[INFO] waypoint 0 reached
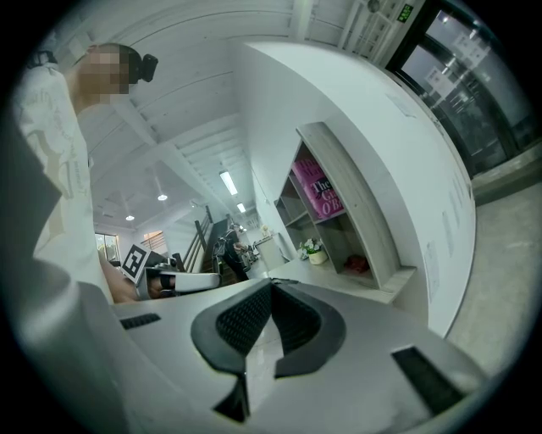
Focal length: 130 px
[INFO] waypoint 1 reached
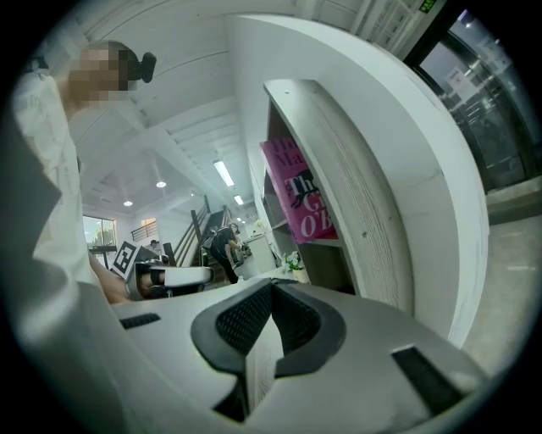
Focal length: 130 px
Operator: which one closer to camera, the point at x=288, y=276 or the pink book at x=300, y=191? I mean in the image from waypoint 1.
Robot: the pink book at x=300, y=191
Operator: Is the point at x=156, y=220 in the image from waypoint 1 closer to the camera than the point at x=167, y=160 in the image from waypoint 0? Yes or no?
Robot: no
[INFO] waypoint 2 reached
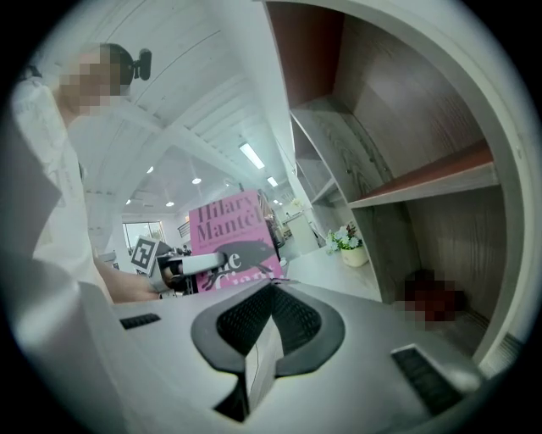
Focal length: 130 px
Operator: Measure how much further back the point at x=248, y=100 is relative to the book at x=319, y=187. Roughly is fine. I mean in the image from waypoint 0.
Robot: 56 cm
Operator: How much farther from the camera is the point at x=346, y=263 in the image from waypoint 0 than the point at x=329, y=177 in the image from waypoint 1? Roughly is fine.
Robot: 39 cm
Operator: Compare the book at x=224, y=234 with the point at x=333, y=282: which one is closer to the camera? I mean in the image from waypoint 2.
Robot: the book at x=224, y=234
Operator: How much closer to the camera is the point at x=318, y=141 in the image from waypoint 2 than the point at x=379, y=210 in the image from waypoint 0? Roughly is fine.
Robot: 9 cm
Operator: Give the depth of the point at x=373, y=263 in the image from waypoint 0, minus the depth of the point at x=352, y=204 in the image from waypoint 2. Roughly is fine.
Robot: 9 cm
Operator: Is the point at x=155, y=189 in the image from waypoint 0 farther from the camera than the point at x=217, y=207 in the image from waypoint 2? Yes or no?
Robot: yes
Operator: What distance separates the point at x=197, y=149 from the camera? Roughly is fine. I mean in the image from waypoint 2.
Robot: 185 cm
